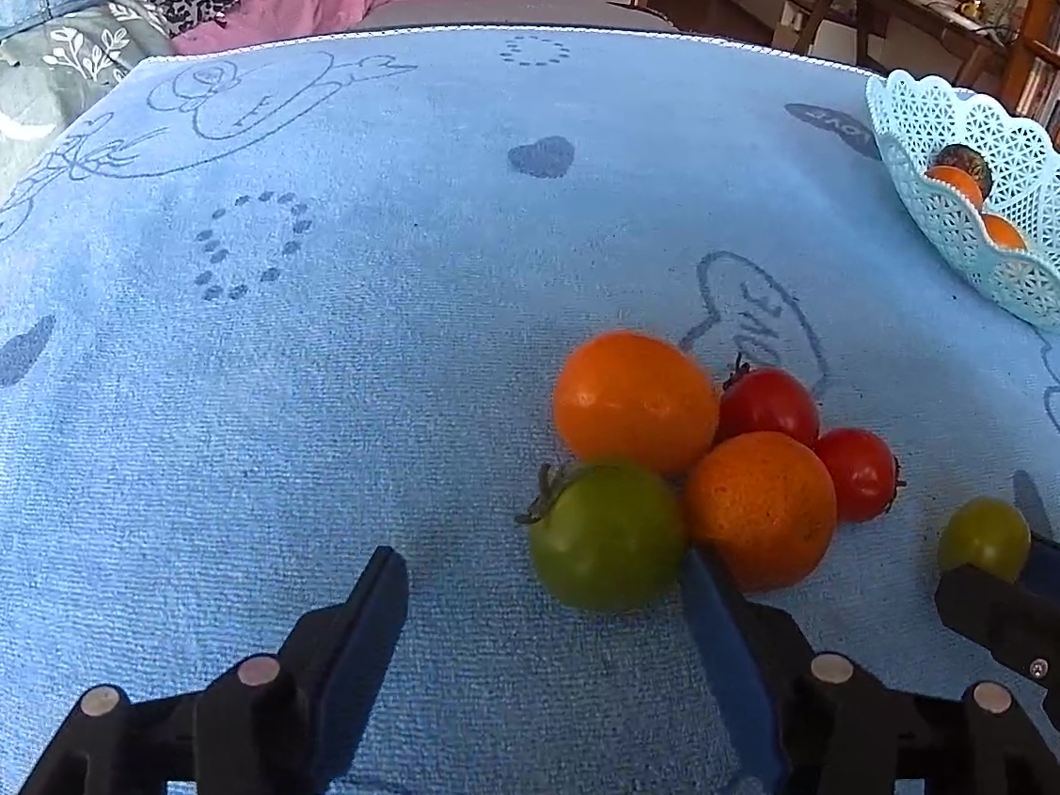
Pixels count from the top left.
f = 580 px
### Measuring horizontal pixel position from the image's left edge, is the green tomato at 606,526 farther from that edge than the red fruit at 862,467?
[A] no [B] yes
A

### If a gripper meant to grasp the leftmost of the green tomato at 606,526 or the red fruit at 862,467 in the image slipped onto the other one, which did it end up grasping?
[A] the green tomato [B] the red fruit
B

